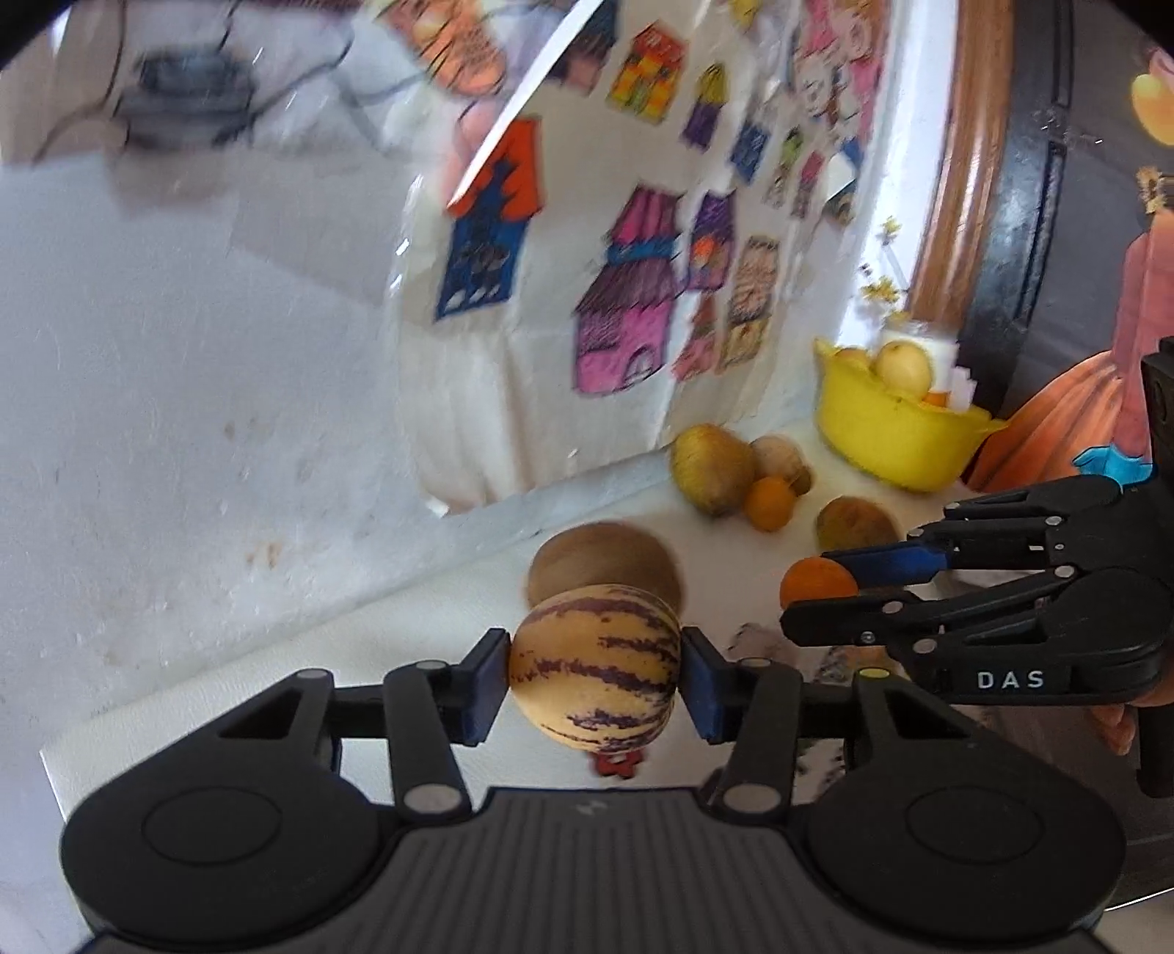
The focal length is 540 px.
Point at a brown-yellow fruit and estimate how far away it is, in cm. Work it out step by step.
Position in the image: (711, 465)
Edge pixels: (672, 444), (748, 492)
Span in the image = sqrt((748 - 672)^2 + (492 - 444)^2) = 90 px
Actual span ≈ 5.7 cm
Depth = focal length * actual span / span in the image = 540 * 5.7 / 90 = 34.2 cm
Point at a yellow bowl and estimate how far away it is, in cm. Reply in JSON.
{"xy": [915, 445], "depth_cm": 42.6}
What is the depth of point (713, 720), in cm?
10.3
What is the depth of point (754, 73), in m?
0.229
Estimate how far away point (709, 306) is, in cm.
31.3
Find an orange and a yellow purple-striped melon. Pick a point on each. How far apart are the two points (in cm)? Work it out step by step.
Orange: at (768, 505), depth ≈ 34.0 cm
Yellow purple-striped melon: at (593, 654), depth ≈ 12.2 cm
Difference across the image ≈ 11.9 cm
Depth difference = 34.0 - 12.2 = 21.8 cm
Straight-line distance = sqrt(difference across the image^2 + depth difference^2) = sqrt(11.9^2 + 21.8^2) = 24.8 cm
